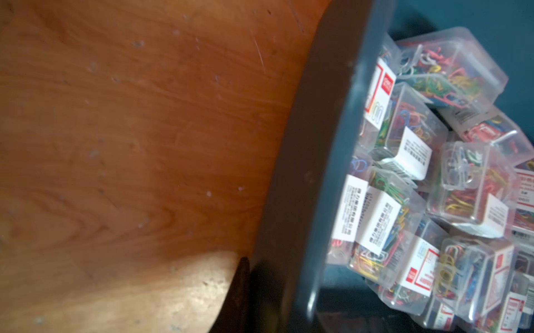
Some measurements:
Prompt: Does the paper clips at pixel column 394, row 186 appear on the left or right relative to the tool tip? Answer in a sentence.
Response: The lateral correction needed for the paper clips at pixel column 394, row 186 is to the right.

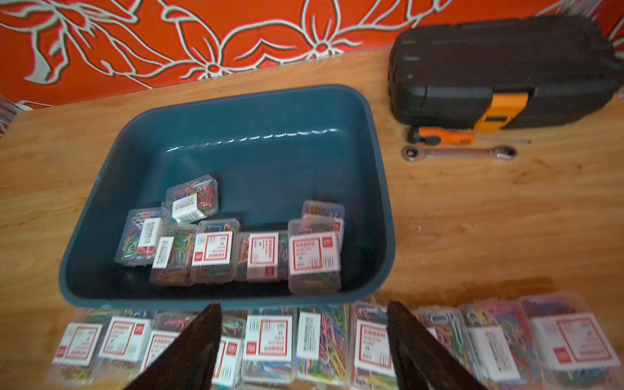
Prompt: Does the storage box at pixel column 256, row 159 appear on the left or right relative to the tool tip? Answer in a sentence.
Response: The lateral correction needed for the storage box at pixel column 256, row 159 is to the left.

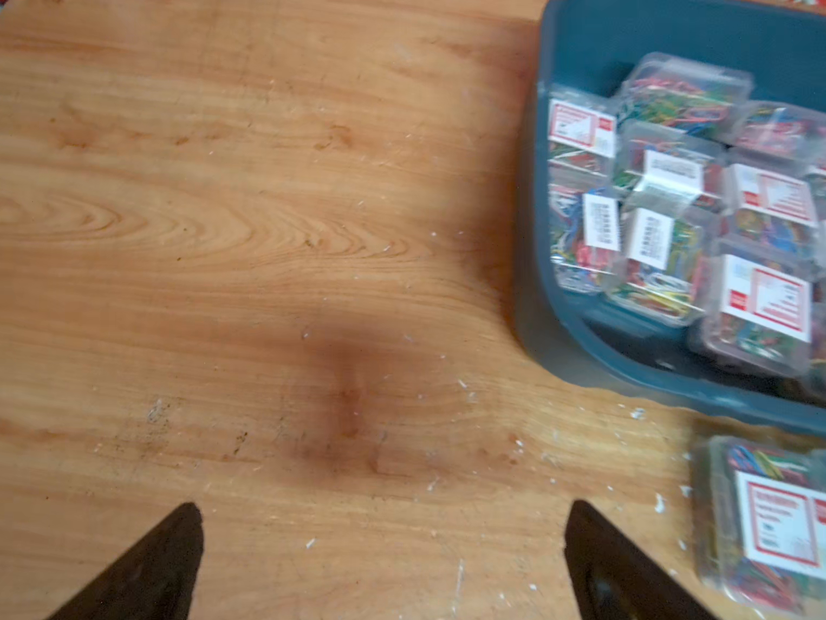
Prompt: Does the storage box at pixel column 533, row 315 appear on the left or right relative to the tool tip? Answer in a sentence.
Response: The lateral correction needed for the storage box at pixel column 533, row 315 is to the right.

